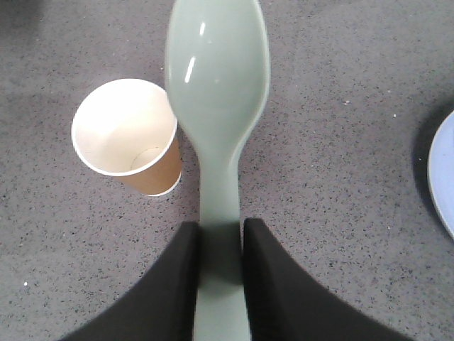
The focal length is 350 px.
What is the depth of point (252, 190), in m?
0.402
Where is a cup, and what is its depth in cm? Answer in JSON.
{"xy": [123, 129], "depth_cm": 36.5}
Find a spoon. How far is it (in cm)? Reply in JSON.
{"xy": [216, 49], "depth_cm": 13.2}
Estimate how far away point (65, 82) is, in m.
0.467
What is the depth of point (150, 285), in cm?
7.7
